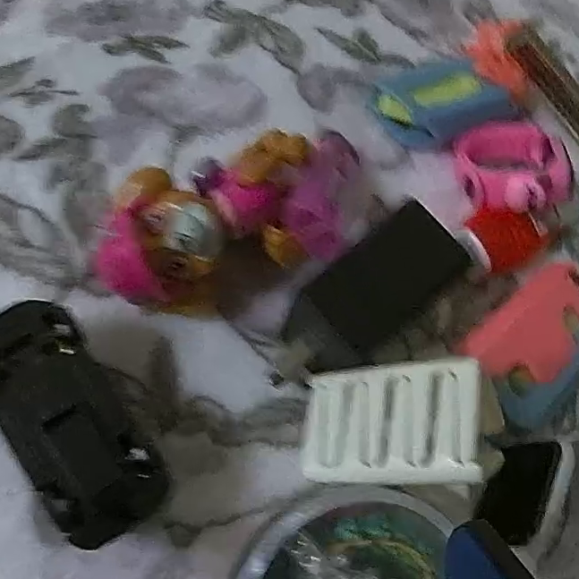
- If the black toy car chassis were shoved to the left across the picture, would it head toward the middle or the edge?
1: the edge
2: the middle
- 1
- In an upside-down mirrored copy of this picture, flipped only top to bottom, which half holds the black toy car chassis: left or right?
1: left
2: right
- 1
